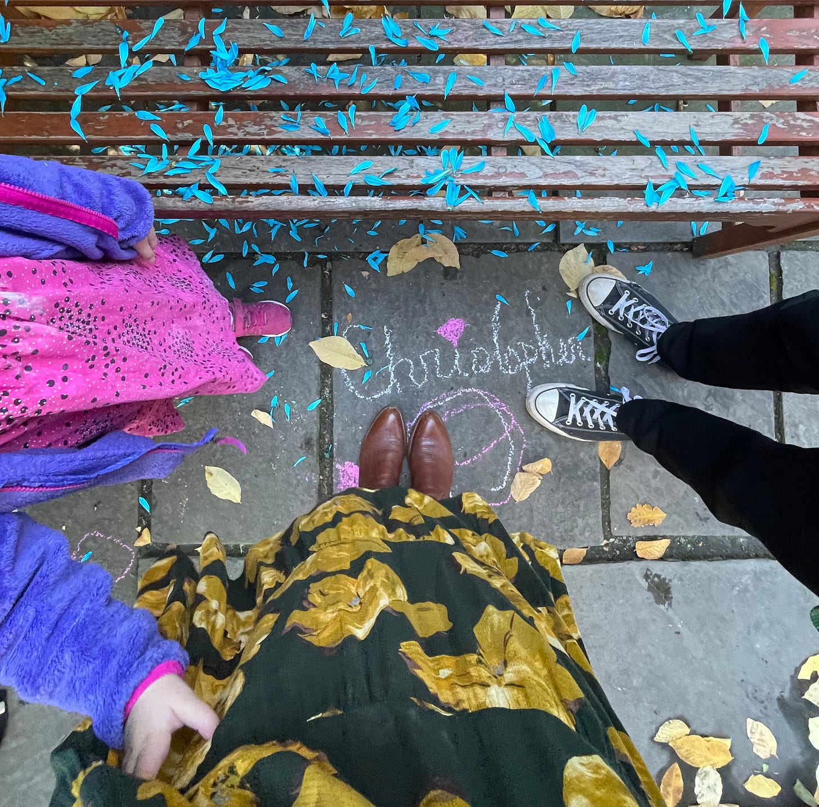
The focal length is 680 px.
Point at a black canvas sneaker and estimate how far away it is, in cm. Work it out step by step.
Pixel: (575, 411)
Endpoints: (526, 399), (628, 437)
Apparent size = √((628 − 526)² + (437 − 399)²) = 109 px
True size ≈ 21.8 cm
Depth = focal length × true size / apparent size = 680 × 21.8 / 109 = 136.0 cm
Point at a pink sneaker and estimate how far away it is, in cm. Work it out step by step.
Pixel: (260, 318)
Endpoints: (230, 315), (291, 320)
Apparent size = √((291 − 230)² + (320 − 315)²) = 61 px
True size ≈ 11.8 cm
Depth = focal length × true size / apparent size = 680 × 11.8 / 61 = 131.5 cm
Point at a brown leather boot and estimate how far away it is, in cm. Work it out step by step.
Pixel: (431, 456)
Endpoints: (427, 411), (435, 497)
Apparent size = √((435 − 427)² + (497 − 411)²) = 86 px
True size ≈ 17.1 cm
Depth = focal length × true size / apparent size = 680 × 17.1 / 86 = 135.2 cm
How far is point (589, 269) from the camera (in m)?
1.404
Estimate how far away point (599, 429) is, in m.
1.363
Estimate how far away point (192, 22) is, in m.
1.093
